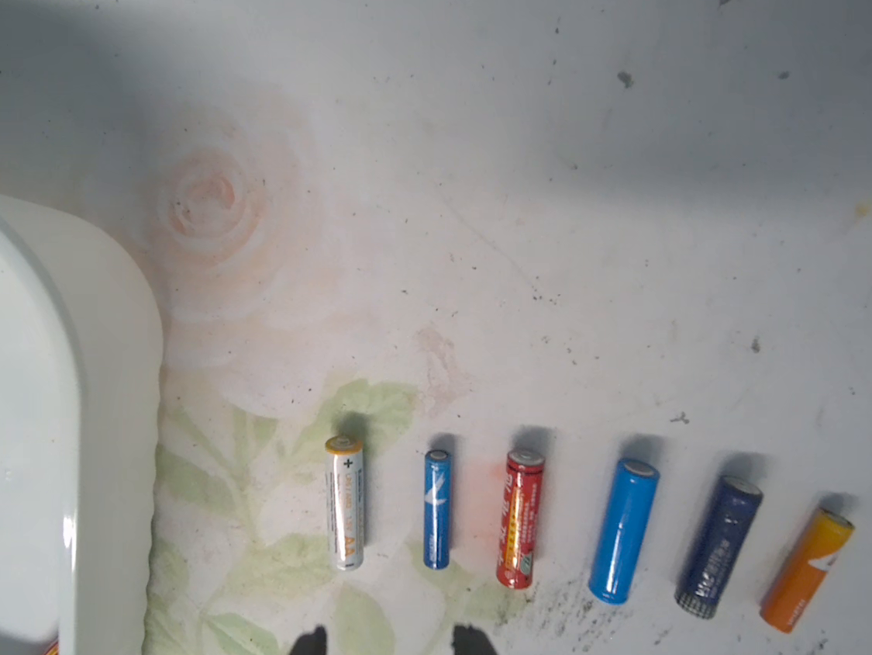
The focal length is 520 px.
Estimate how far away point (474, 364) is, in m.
0.190
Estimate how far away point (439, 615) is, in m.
0.217
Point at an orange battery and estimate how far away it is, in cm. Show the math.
Location: (828, 529)
Edges: (770, 625), (838, 515)
Size in pixels = sqrt((838 - 770)^2 + (625 - 515)^2) = 129 px
Actual size: about 4.5 cm
Distance from the camera = focal length * actual size / size in pixels = 520 * 4.5 / 129 = 18.1 cm
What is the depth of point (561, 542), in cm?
20.1
